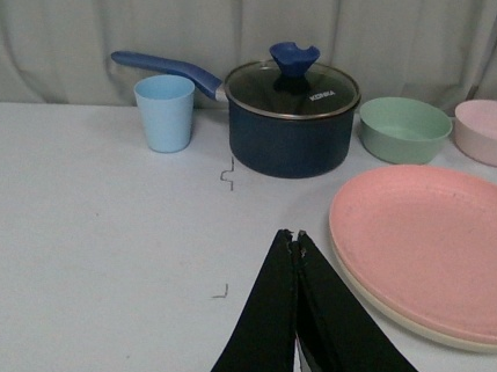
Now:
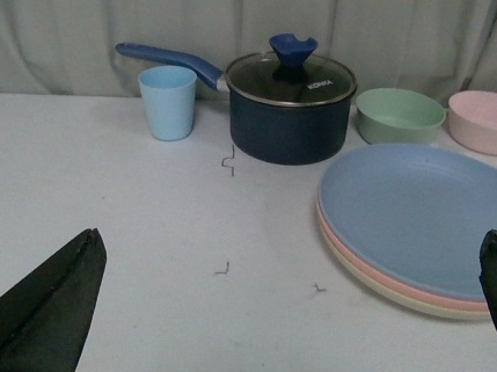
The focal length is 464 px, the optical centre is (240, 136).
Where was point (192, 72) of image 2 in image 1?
[190, 82]
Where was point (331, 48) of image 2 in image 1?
[334, 56]
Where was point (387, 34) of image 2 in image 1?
[391, 41]
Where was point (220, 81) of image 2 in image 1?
[219, 91]
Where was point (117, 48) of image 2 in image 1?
[113, 56]
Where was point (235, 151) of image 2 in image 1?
[235, 163]
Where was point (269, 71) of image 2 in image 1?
[269, 80]
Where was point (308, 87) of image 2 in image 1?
[310, 98]
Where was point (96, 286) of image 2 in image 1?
on the gripper
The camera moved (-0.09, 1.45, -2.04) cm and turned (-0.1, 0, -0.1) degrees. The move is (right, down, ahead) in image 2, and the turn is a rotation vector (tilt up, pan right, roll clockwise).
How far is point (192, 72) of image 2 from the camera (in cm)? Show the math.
Match in image 1: (190, 82)
Lens distortion: small
Without the rotation = (190, 82) rotated by (0.1, 0, 0.1) degrees = (190, 81)
Disparity in y = 81 − 72 = 9 px, too small to triangulate
Depth ≈ 62.2 cm
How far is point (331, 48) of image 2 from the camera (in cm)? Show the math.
Match in image 1: (334, 56)
Lens distortion: small
Without the rotation = (334, 56) rotated by (0.1, 0, 0.1) degrees = (334, 55)
Disparity in y = 55 − 48 = 7 px, too small to triangulate
Depth ≈ 65.8 cm
